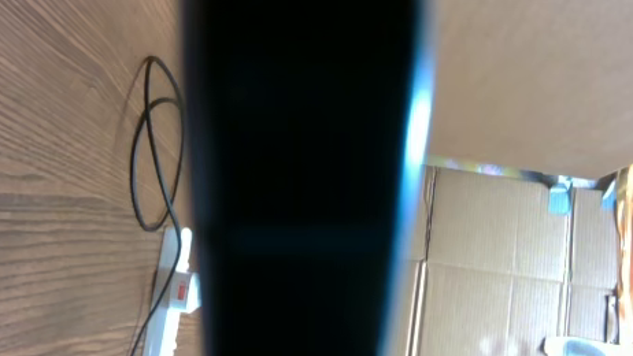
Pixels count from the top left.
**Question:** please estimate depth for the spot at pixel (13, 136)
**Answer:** About 10.2 in from the camera.

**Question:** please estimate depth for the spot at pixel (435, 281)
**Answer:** About 37.7 in from the camera.

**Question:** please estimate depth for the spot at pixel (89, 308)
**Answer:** About 15.0 in from the camera.

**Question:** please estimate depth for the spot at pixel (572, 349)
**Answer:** About 36.5 in from the camera.

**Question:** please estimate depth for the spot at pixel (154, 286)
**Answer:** About 21.4 in from the camera.

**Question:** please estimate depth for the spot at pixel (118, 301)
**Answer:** About 17.4 in from the camera.

